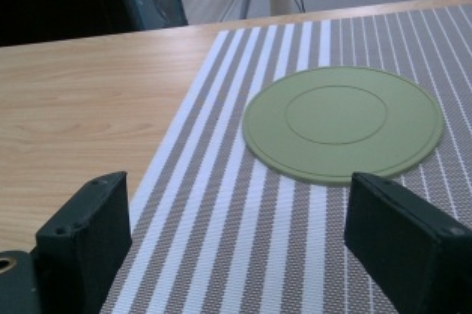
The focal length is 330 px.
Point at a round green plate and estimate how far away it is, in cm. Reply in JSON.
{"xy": [338, 122], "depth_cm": 27.5}
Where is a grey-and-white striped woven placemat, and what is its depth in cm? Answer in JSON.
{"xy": [244, 281], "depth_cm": 20.0}
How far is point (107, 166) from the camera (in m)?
0.308
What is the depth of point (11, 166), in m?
0.343
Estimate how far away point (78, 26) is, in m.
1.410
